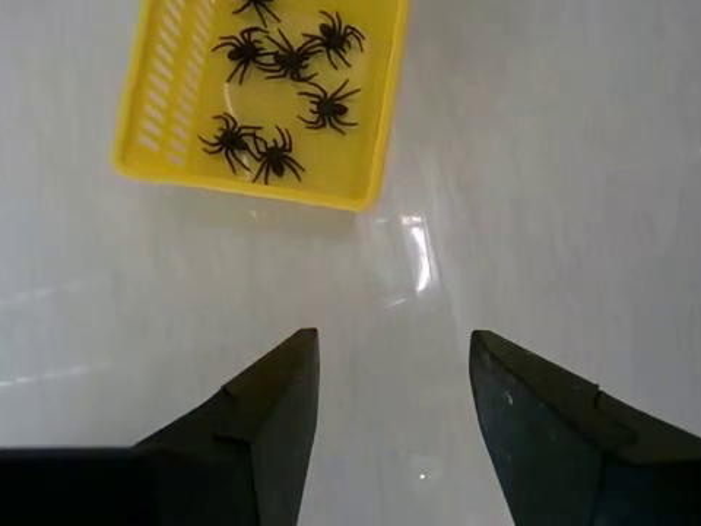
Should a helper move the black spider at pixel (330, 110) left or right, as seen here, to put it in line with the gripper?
right
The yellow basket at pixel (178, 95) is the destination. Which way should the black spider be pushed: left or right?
left
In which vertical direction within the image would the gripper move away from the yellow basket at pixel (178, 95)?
down
